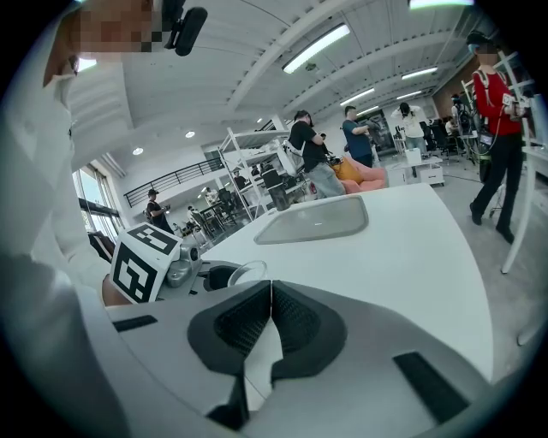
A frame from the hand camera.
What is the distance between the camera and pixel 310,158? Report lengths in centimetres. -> 137 cm.
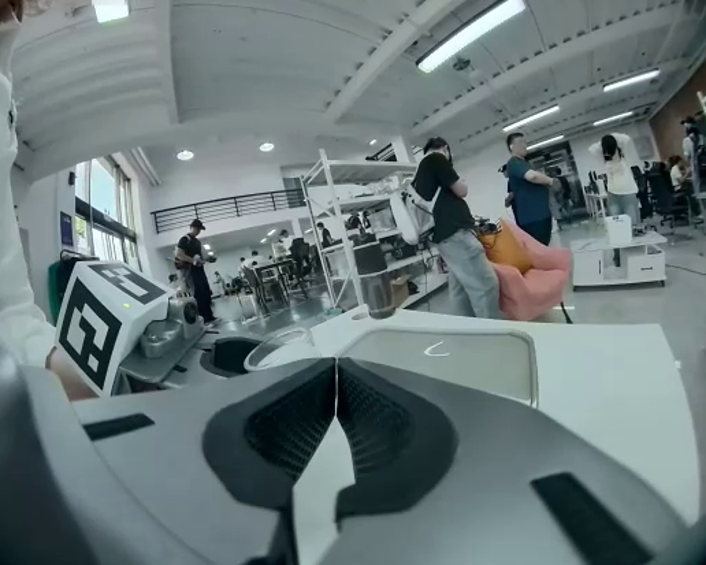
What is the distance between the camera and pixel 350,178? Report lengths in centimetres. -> 254 cm.
